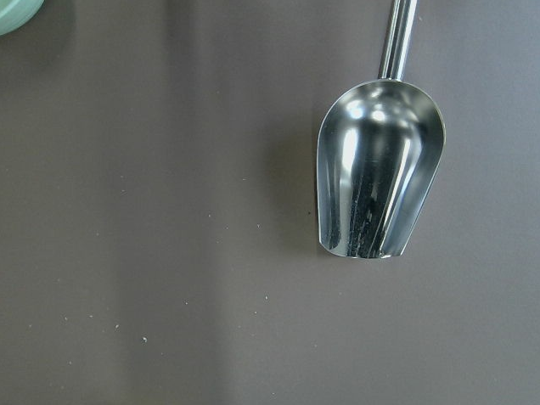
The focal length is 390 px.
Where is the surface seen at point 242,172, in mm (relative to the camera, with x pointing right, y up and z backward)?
(-24, 26, -340)

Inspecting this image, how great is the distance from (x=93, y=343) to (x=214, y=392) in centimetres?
11.5

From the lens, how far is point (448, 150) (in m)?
0.339

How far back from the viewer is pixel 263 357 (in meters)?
0.348

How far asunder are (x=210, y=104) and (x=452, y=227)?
236mm

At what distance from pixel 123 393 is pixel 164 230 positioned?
151 mm

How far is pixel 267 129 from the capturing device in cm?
33.8

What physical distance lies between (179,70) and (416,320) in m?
0.300

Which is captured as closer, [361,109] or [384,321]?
[361,109]

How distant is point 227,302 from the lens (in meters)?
0.346

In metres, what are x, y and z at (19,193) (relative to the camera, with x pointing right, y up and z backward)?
(-0.217, 0.008, -0.341)

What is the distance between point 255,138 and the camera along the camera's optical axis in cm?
33.9

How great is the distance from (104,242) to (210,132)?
13.4cm

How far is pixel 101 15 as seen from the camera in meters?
0.333

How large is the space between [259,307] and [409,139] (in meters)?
0.189

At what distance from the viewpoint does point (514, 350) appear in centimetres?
34.8

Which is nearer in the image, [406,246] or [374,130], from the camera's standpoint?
[374,130]

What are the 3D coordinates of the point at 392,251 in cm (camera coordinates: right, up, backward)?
(10.4, -4.2, -33.2)

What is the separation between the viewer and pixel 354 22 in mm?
334

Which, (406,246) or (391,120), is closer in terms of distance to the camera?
(391,120)

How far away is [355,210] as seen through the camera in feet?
1.073
